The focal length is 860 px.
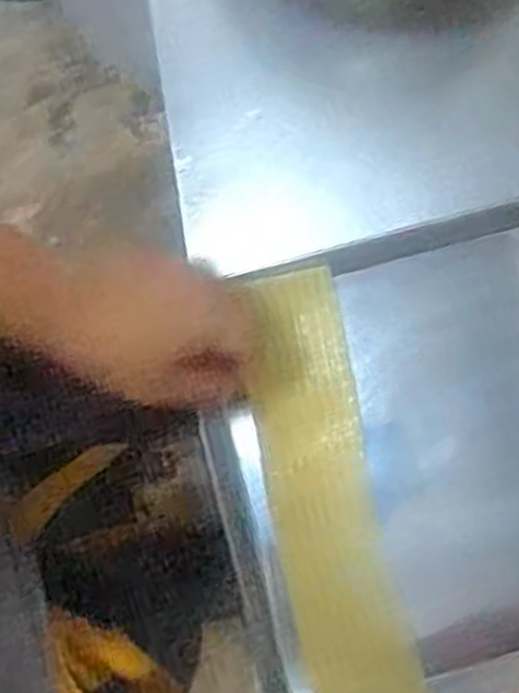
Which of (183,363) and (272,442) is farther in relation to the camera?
(272,442)

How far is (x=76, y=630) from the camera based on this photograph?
53.0 cm

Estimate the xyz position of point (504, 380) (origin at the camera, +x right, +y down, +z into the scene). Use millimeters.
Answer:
(174, 24, 596)

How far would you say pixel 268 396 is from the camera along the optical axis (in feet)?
2.006

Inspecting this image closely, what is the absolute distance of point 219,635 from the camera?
4.469ft

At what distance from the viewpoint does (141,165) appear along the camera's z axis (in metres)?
1.409

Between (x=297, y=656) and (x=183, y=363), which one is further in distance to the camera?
(x=297, y=656)

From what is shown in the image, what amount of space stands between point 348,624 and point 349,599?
0.051ft

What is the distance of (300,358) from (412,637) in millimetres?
199

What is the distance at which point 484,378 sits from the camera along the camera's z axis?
1.966 ft

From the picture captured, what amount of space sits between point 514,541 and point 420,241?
0.706ft

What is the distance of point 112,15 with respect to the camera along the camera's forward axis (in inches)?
57.10

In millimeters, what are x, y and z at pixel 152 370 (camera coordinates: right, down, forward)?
(-58, 12, 502)

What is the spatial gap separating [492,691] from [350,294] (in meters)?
0.273

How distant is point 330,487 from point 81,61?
107.4 cm

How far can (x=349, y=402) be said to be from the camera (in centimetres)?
61.1

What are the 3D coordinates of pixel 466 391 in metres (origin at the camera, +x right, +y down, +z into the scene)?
(0.148, 0.032, 0.602)

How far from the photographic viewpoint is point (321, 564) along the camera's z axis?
0.604 m

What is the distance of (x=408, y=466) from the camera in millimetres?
605
